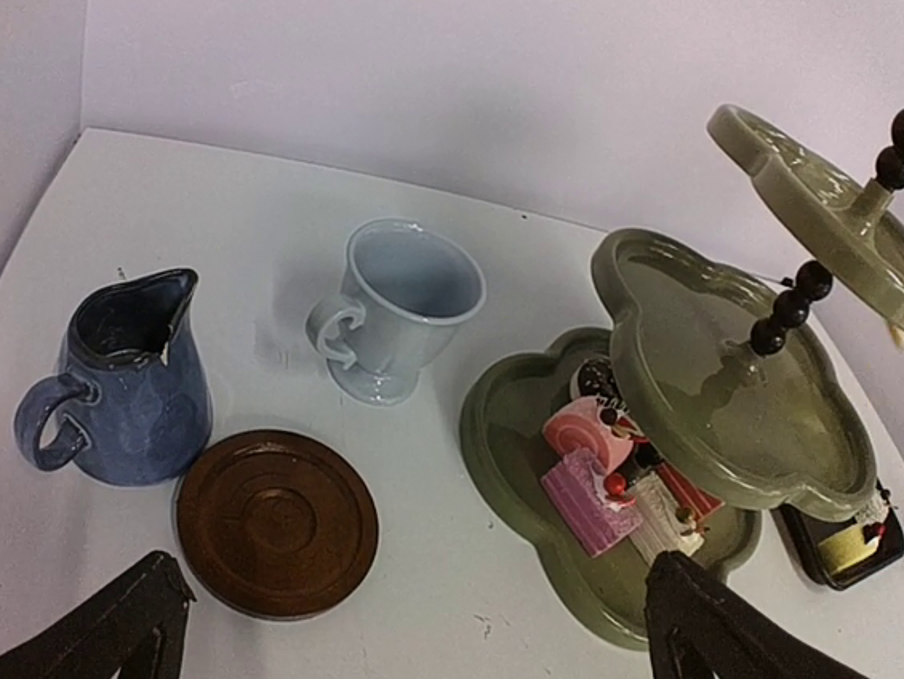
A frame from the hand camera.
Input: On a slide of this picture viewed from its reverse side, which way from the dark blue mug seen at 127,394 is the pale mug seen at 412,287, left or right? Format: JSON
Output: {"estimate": "left"}
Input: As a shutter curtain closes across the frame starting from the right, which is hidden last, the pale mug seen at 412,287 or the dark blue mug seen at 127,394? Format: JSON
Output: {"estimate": "the dark blue mug"}
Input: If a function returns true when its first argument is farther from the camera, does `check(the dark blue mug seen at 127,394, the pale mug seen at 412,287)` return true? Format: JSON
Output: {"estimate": "no"}
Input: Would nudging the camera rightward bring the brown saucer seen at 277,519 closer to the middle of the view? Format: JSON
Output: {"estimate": "no"}
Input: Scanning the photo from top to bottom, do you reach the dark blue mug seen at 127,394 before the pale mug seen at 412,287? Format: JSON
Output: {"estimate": "no"}
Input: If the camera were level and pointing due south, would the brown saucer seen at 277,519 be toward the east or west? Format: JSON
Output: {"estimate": "east"}
